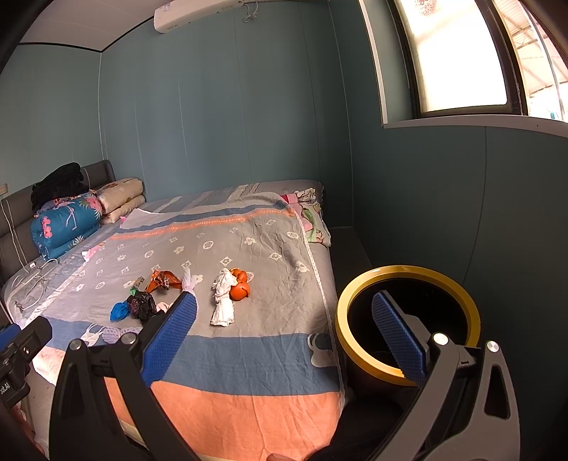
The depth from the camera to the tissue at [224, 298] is 475 mm.
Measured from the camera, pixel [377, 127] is 961 mm away.
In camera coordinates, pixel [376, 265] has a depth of 1229 mm.
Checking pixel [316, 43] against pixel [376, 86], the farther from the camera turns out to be pixel [316, 43].
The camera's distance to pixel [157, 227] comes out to 1023 mm.
